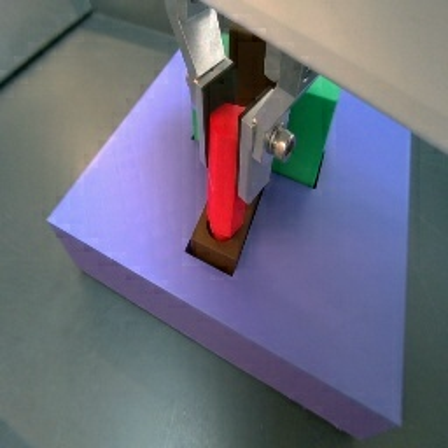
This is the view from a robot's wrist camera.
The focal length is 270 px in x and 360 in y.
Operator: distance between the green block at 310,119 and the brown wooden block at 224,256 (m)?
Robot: Around 0.084 metres, point to point.
